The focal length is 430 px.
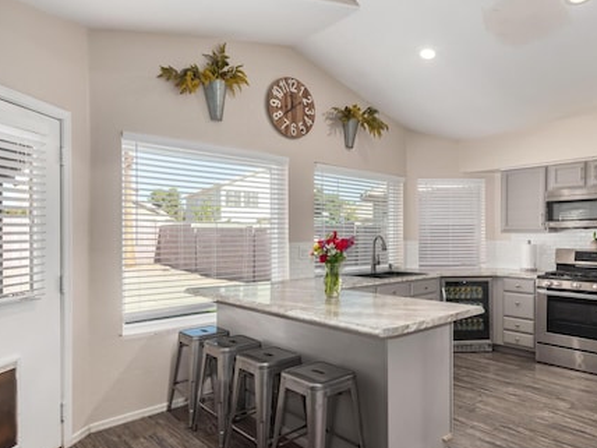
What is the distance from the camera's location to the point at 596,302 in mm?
4032

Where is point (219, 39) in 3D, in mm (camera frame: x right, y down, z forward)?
(-648, -1539, 3682)

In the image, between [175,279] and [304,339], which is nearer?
[304,339]

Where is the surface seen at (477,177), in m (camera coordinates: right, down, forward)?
(2.39, -0.61, 5.59)

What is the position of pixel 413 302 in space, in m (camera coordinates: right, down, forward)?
(0.70, 0.47, 2.55)

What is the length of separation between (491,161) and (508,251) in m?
1.19

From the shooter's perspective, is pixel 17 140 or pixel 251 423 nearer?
pixel 17 140

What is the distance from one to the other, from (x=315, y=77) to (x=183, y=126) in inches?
64.1

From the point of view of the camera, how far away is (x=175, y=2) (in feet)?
9.43

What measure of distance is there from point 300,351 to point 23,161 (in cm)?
204

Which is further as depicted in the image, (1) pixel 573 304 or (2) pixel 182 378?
(1) pixel 573 304

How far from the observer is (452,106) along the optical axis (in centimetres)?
462

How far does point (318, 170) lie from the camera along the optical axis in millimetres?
4532

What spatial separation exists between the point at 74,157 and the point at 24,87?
20.0 inches

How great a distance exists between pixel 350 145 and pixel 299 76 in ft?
3.10

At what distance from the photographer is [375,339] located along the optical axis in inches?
91.6

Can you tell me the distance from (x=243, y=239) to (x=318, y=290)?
1.04 metres

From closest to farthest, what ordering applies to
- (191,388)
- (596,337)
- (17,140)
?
(17,140)
(191,388)
(596,337)

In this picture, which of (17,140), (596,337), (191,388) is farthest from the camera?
(596,337)

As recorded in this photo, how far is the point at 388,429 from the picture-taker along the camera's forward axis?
2249mm

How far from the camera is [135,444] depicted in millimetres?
2892

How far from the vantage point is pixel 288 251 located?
4.15m

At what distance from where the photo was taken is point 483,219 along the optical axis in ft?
18.3
